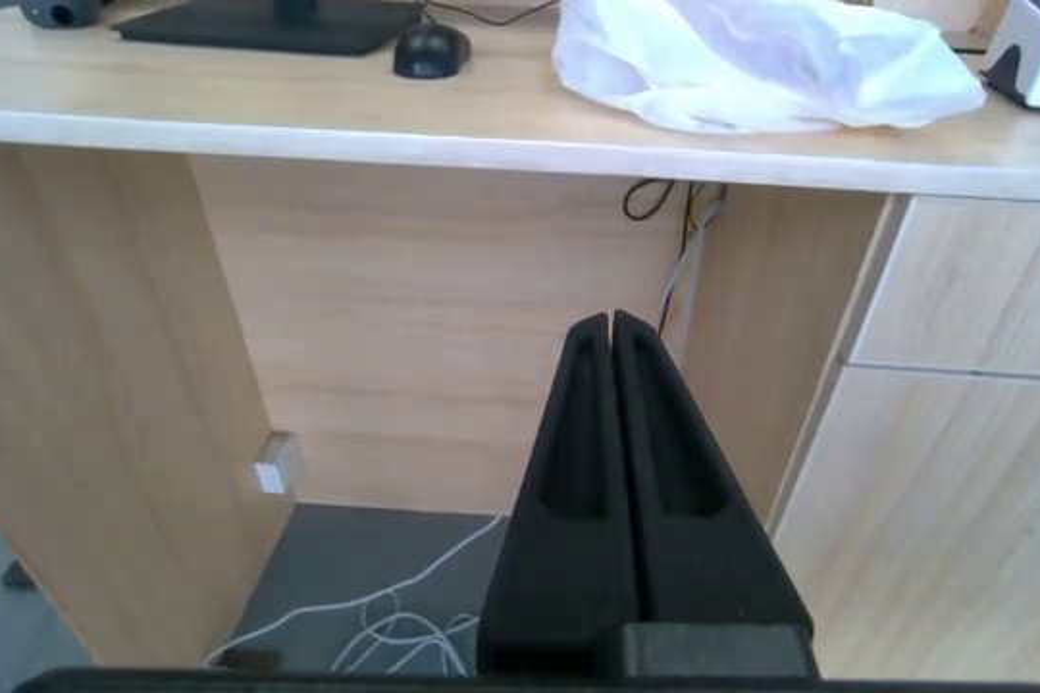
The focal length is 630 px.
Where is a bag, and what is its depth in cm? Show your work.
Position in the image: (759, 70)
Edges: (555, 67), (965, 67)
Size in pixels = 965 − 555 = 410 px
Physical size ≈ 24.6 cm
Depth = focal length × physical size ÷ size in pixels = 630 × 24.6 ÷ 410 = 37.8 cm
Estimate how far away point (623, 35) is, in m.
0.37
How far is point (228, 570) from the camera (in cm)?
112.1
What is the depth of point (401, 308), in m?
1.06
